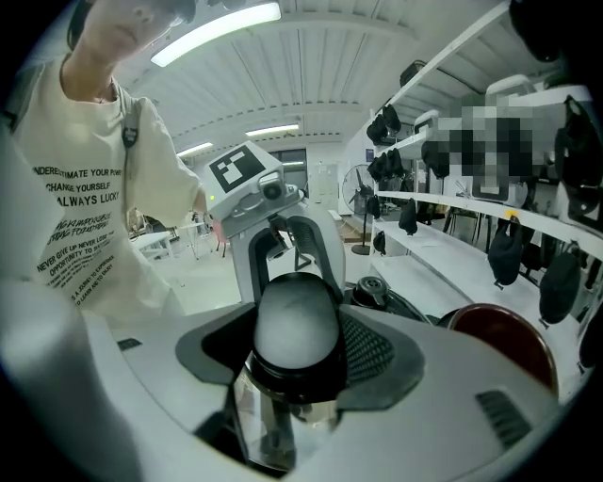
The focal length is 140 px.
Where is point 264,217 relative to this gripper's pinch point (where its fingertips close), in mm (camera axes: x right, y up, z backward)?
(-32, 75, -48)

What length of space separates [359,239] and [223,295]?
250.5cm

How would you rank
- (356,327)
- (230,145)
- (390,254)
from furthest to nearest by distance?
(230,145) → (390,254) → (356,327)

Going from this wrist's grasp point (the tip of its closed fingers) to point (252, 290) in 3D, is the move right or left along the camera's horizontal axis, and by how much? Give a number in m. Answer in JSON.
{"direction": "left", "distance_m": 0.035}

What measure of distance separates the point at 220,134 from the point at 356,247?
165.69 inches

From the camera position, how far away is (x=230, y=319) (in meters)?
0.061

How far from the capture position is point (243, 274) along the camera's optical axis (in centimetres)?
13.1

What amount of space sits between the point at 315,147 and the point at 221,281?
444.6 cm

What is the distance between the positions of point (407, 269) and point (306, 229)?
5.779 feet

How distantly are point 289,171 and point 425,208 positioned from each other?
13.053 feet

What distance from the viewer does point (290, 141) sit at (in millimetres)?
4094

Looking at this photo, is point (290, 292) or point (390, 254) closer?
point (290, 292)

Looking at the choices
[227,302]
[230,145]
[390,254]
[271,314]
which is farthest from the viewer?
[230,145]

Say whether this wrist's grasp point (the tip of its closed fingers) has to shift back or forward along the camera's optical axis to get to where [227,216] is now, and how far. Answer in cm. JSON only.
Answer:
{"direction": "forward", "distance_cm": 5.3}

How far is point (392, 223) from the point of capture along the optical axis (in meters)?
1.511

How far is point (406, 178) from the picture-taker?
189.8 centimetres

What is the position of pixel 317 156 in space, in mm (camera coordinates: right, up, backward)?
(580, 2545, -4092)

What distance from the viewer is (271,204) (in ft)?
0.504

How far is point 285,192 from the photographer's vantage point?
0.153 meters

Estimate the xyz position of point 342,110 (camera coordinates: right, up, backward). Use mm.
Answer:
(896, 2657, -2317)

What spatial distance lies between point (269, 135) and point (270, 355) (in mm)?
4934

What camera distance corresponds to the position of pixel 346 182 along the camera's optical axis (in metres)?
3.989

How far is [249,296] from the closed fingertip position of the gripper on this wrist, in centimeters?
4.1

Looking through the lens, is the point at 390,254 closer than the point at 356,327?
No

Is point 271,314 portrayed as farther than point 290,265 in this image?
No

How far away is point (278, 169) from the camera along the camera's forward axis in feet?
0.492

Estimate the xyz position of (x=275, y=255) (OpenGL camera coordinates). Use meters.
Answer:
(-0.036, -0.027, -0.214)
